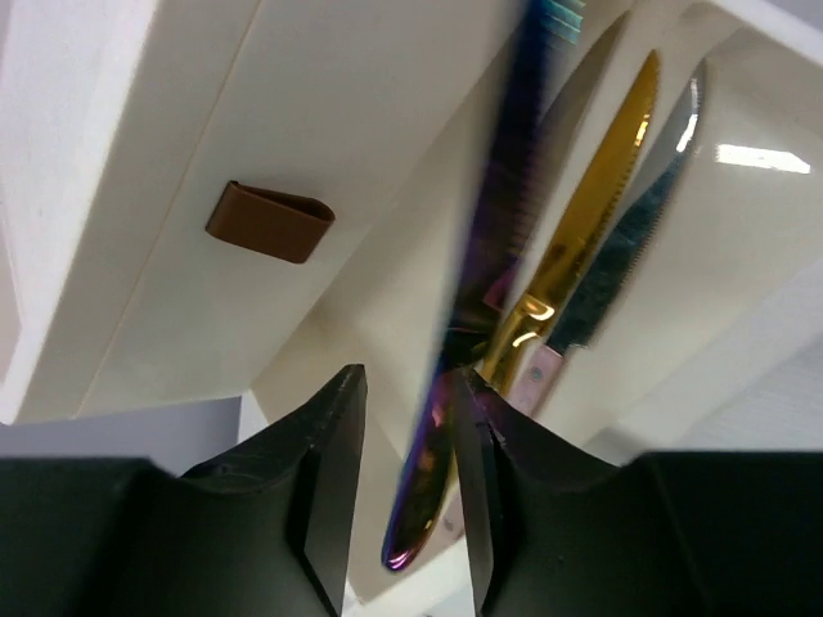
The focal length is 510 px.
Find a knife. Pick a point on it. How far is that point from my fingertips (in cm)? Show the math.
Where the fingertips would meet: at (407, 377), depth ≈ 14.9 cm
Knife: at (661, 170), depth ≈ 19.4 cm
Ahead = object depth − fingertip depth = 19.4 − 14.9 = 4.5 cm
Right of the fingertips ≈ 9.8 cm
Down from the fingertips ≈ -7.3 cm
Distance = √(ahead² + right² + down²) = √(4.5² + 9.8² + (-7.3)²) = 13.0 cm
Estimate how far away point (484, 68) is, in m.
0.168
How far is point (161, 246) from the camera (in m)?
0.156
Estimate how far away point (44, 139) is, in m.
0.194
